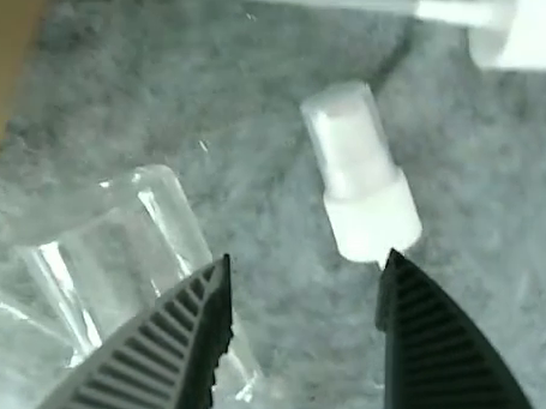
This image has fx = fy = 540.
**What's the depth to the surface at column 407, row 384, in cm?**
The camera is 8.9 centimetres from the surface at column 407, row 384.

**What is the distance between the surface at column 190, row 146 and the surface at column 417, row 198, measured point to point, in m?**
Looks like 0.070 metres.

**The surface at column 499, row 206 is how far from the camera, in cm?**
I'd say 16.2 centimetres.

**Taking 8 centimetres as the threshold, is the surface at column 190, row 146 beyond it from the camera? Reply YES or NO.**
YES

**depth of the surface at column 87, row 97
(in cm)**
16.0 centimetres.

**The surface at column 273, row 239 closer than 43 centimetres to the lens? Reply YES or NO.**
YES

